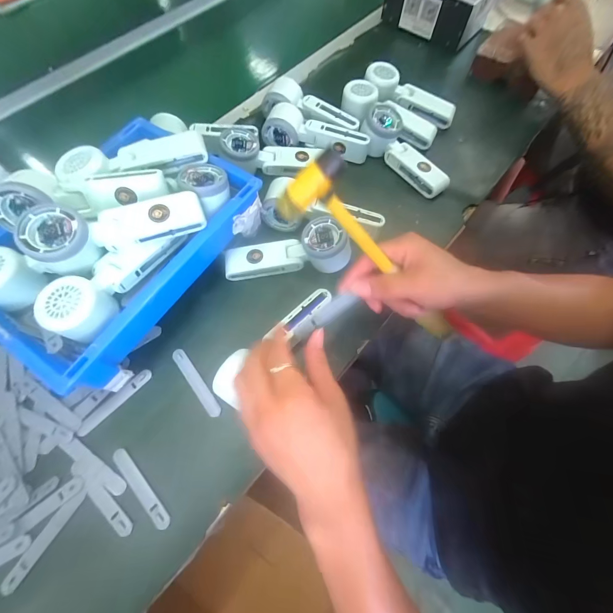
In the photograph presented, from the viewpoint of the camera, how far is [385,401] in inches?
24.20

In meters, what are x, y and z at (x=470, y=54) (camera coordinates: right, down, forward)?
(0.372, -0.571, 0.704)

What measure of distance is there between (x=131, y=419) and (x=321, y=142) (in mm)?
460

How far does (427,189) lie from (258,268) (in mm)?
280

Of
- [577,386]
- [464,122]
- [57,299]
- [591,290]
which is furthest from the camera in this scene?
[464,122]

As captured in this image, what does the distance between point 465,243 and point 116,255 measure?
23.10 inches

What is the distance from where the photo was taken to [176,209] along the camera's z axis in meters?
0.331

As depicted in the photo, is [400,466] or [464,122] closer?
[400,466]

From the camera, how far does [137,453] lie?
0.342 metres

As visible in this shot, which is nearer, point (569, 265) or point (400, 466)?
point (400, 466)

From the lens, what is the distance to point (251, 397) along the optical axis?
0.250 metres

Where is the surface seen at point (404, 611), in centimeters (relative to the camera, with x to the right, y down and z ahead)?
(7.9, 24.8, 25.4)

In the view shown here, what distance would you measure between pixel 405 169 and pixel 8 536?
63.3cm

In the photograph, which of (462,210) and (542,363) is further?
(542,363)

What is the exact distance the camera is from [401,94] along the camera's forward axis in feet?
1.717

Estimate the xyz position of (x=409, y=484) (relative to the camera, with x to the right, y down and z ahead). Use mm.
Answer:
(149, 259, 455)

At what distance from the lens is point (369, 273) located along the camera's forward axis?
311 millimetres

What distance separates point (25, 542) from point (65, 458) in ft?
0.248

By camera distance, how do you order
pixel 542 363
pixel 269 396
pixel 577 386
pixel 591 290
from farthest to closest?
1. pixel 542 363
2. pixel 577 386
3. pixel 591 290
4. pixel 269 396

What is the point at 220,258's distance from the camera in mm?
425

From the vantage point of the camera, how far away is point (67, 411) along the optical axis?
348 millimetres

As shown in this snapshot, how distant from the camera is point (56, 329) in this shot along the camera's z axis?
289 mm

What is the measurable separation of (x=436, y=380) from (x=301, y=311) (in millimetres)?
319
